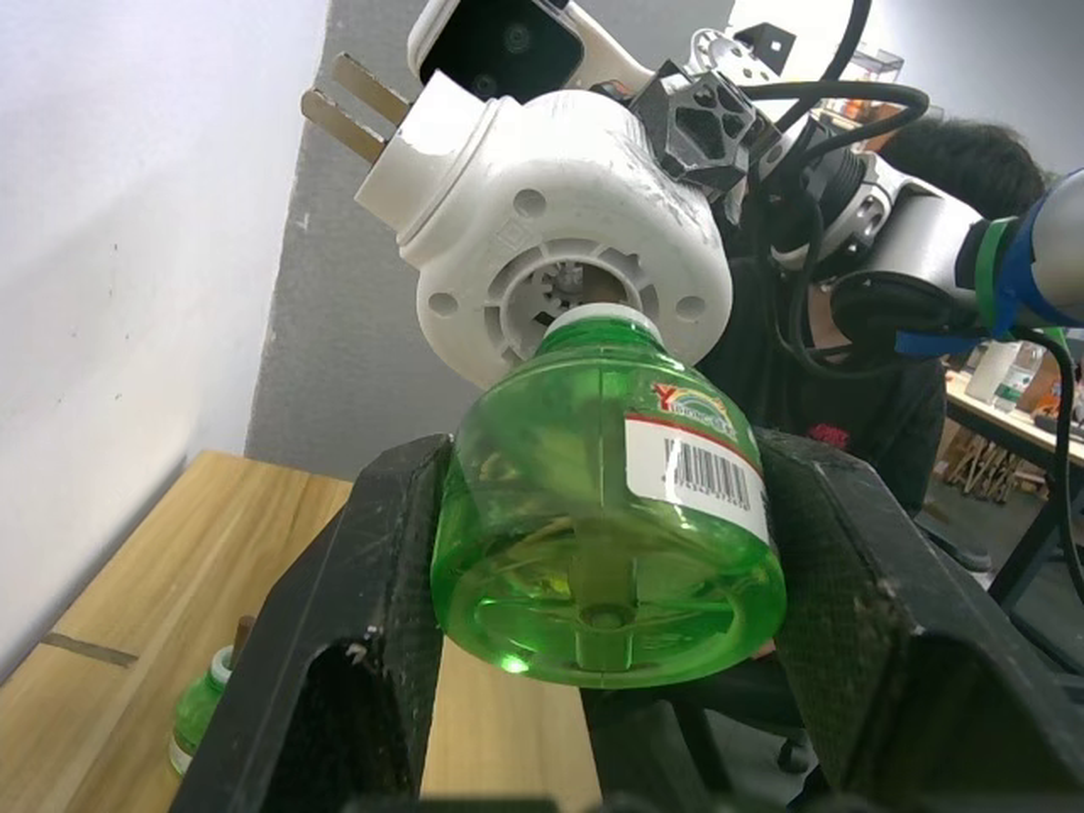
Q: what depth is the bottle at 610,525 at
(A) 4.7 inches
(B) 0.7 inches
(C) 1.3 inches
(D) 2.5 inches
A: (D)
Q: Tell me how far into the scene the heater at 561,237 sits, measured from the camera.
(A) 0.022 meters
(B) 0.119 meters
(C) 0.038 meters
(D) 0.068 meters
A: (B)
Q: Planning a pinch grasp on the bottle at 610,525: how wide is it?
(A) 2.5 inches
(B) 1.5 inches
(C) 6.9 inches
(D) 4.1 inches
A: (B)
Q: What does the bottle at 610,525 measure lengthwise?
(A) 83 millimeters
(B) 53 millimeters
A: (B)
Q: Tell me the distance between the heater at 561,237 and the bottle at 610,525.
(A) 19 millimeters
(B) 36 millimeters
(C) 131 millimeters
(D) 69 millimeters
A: (D)
